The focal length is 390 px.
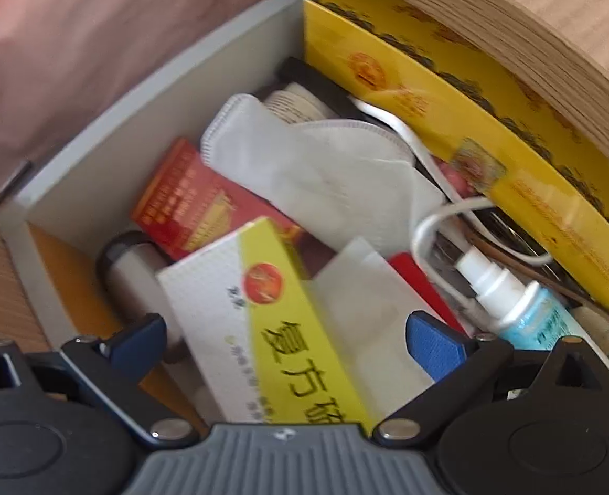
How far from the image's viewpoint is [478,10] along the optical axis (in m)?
0.11

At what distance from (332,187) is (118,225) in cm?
13.1

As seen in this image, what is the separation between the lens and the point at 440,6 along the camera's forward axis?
11.9cm

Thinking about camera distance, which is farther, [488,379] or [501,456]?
[488,379]

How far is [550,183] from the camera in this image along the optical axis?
0.14 metres

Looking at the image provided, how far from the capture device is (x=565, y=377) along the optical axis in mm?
74

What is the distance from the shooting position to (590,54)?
3.26 inches

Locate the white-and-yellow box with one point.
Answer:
(259,318)

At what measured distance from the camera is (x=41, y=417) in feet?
0.16

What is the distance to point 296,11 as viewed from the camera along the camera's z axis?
0.20 m

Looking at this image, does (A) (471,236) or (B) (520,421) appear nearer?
(B) (520,421)

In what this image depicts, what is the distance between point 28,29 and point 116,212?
0.16 metres

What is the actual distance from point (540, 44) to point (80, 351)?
0.16 m

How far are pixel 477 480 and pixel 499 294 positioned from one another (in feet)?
0.49

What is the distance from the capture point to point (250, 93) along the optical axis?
220 mm

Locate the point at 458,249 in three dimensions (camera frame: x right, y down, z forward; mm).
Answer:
(78, 2, 187)

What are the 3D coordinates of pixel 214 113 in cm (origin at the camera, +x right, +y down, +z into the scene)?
(-5.2, -7.8, 21.3)

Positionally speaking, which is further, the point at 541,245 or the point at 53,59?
the point at 53,59
